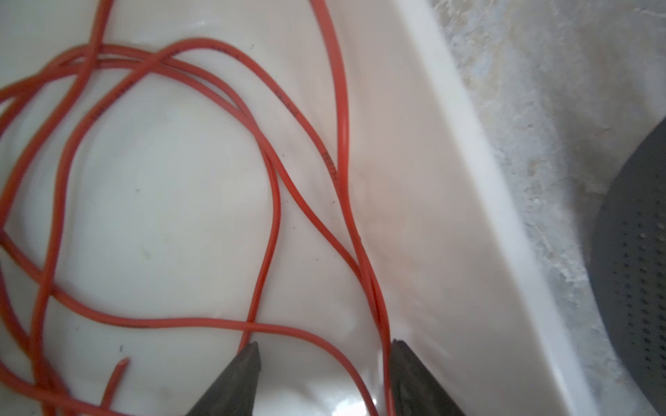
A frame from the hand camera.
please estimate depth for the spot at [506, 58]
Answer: ~11.3 cm
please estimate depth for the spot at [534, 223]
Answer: ~11.2 cm
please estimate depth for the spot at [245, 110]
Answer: ~9.9 cm
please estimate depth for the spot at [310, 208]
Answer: ~10.1 cm
